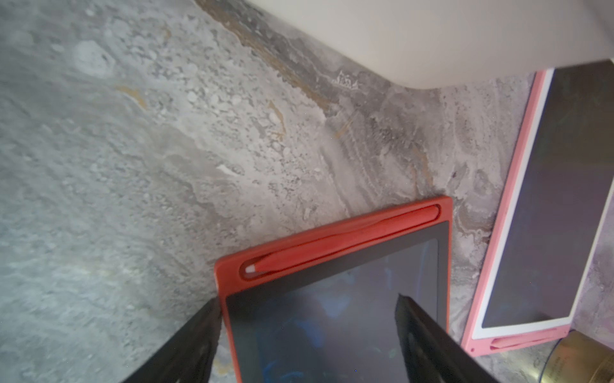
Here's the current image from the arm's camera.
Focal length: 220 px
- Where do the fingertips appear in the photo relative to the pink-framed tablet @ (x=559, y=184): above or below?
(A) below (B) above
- (A) below
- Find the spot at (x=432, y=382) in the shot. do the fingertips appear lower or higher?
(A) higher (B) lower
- (A) higher
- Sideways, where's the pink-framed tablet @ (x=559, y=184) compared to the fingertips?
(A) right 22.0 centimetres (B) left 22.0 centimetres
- (A) right 22.0 centimetres
